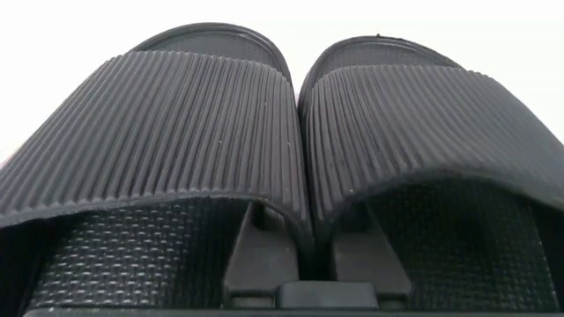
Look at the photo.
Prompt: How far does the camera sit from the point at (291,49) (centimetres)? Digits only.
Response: 22.0

